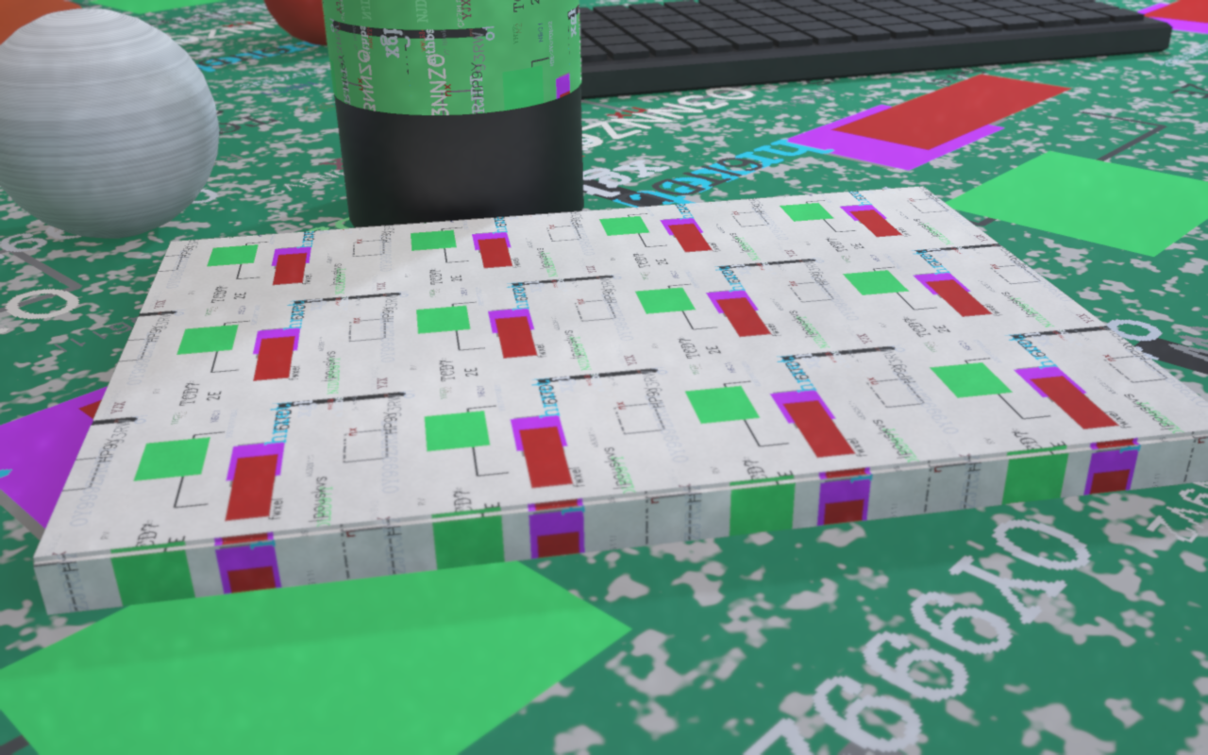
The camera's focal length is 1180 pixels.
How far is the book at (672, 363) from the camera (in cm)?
25.7
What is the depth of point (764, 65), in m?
0.515
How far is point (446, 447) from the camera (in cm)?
22.5
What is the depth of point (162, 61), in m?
0.335
